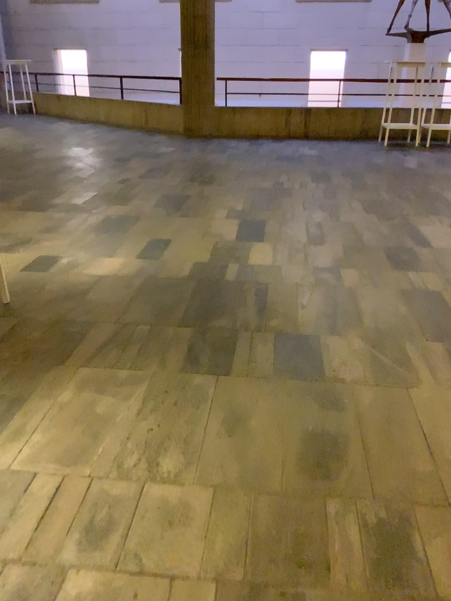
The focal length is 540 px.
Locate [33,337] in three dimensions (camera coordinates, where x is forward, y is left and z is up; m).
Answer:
(2.37, 0.85, -0.16)

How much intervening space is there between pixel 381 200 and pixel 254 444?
3761 mm

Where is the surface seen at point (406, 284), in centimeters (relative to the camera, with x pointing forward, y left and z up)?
(302, -101, 9)

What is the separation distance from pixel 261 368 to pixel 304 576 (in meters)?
0.97

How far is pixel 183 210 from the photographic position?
14.6 feet

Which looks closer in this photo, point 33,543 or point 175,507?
point 33,543

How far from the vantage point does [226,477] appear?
157 cm

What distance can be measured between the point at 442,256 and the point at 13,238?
284 centimetres

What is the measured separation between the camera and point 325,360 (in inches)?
87.3

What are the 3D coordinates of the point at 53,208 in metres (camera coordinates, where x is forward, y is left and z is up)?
(4.41, 1.41, 0.76)

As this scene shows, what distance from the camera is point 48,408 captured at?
1.89 meters

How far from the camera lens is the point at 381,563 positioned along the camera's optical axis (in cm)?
130

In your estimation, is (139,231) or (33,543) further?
(139,231)

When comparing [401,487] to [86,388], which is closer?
[401,487]

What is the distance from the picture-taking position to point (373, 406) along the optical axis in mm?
1918

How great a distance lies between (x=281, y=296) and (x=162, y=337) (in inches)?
29.2

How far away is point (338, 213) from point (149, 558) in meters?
3.63

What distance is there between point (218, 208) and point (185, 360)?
257 centimetres

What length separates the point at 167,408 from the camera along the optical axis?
190 centimetres

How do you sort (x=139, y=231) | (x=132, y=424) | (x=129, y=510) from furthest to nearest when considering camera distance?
(x=139, y=231) > (x=132, y=424) > (x=129, y=510)

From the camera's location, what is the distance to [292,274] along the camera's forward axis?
10.3 feet

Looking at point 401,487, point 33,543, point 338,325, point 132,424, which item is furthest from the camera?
point 338,325

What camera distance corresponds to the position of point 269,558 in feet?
4.31
